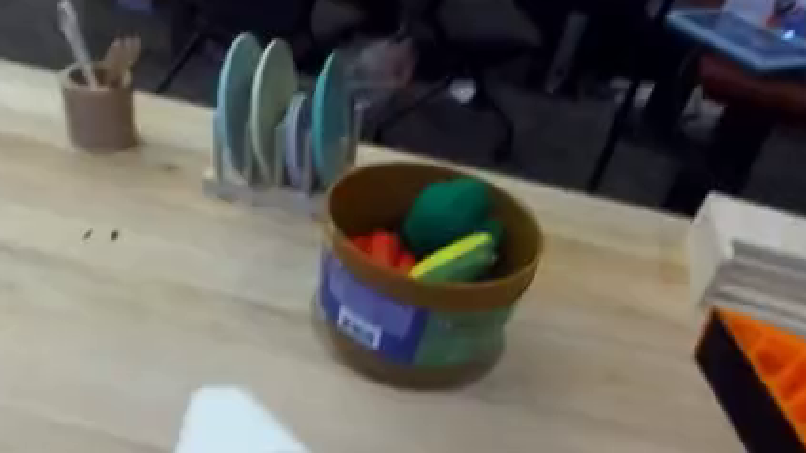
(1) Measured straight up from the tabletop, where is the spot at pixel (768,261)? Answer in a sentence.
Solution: It's 44 millimeters up.
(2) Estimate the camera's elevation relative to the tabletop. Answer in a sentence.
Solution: It's 330 millimeters up.
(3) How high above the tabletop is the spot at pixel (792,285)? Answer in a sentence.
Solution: It's 34 millimeters up.
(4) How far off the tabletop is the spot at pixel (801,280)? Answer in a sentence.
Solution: Its height is 40 millimeters.
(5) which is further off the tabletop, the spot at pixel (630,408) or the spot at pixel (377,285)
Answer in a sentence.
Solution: The spot at pixel (377,285) is higher.
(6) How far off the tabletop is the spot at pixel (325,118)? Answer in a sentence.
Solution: Its height is 87 millimeters.
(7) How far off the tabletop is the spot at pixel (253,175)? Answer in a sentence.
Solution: It's 26 millimeters up.
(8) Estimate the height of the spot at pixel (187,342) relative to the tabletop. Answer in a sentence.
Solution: Its height is 0 millimeters.
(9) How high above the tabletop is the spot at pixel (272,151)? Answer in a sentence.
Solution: It's 48 millimeters up.
